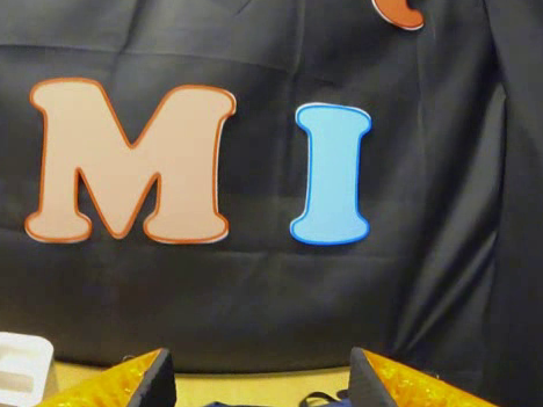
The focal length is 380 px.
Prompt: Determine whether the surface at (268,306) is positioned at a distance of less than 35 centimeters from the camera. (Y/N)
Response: N

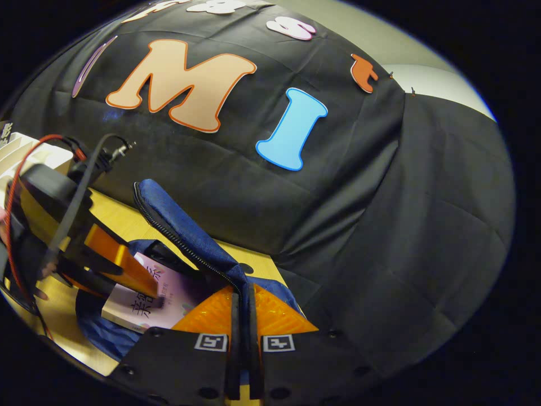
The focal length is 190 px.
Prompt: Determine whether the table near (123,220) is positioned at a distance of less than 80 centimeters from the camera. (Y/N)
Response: Y

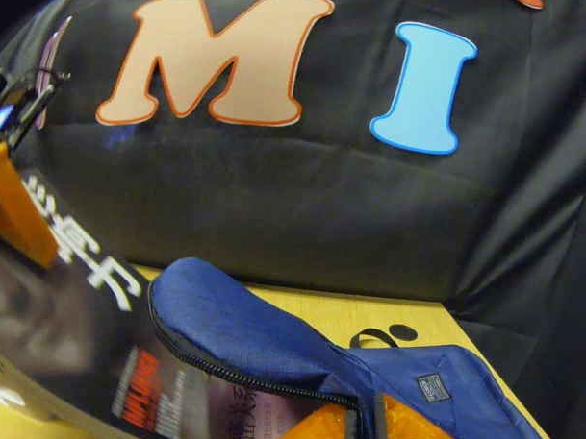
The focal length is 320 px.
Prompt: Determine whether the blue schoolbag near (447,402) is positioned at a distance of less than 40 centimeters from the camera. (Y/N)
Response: Y

